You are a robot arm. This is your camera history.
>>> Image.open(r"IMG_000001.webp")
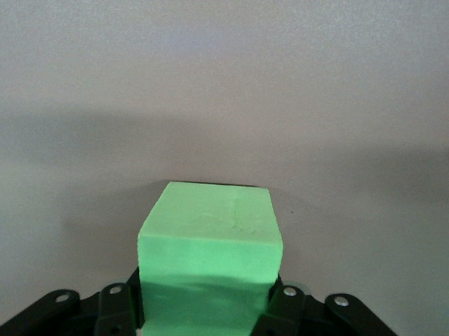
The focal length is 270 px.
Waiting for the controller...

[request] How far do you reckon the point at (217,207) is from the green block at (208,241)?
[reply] 2.9 cm
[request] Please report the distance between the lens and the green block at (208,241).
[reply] 11.3 cm
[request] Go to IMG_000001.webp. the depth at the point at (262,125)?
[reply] 15.9 cm
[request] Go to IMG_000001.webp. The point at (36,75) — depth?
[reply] 15.3 cm
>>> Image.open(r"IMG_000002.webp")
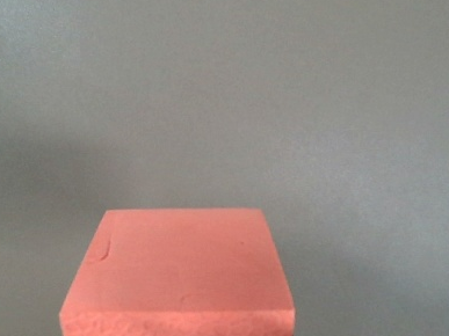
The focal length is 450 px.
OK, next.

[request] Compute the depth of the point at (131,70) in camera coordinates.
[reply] 30.7 cm
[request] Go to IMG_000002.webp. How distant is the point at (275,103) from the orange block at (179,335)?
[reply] 23.2 cm
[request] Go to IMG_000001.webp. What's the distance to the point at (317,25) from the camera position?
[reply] 14.0 cm
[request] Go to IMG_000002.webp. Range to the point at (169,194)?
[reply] 31.9 cm
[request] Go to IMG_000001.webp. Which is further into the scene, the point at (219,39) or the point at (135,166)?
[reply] the point at (135,166)
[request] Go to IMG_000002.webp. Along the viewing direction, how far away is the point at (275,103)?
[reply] 32.3 cm
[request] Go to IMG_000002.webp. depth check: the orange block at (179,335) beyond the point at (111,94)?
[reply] no
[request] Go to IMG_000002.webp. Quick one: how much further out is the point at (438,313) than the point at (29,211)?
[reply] 5.2 cm
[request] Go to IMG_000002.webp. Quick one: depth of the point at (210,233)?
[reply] 14.8 cm
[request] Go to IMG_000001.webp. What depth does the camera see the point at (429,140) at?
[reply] 15.9 cm
